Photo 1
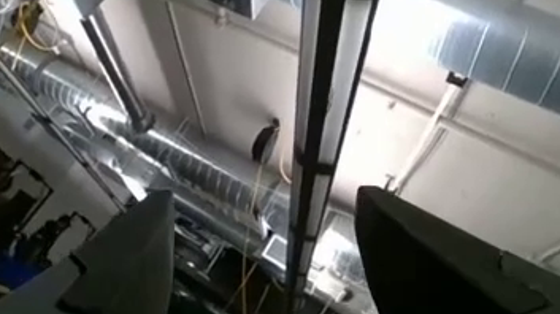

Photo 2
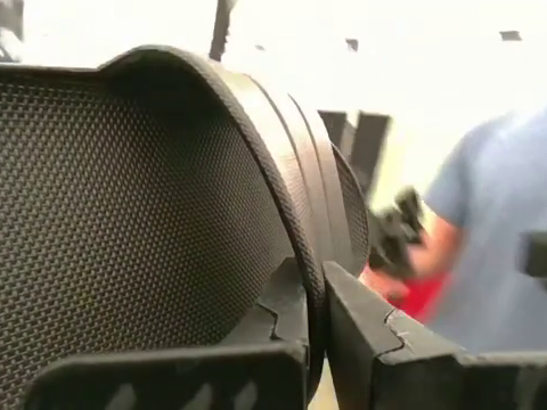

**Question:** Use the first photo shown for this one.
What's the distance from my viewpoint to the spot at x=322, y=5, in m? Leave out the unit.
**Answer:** 1.37

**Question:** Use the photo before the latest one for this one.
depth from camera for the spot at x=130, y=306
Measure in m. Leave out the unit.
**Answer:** 0.07

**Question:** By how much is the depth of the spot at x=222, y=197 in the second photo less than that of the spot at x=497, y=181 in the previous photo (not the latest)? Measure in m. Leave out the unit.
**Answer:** 3.38

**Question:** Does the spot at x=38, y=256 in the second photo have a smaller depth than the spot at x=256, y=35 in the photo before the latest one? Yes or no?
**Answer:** Yes

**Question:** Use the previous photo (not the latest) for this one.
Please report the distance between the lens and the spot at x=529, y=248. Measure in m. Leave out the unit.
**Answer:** 4.09

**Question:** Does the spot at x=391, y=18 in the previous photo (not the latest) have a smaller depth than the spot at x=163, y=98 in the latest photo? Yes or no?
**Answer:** No

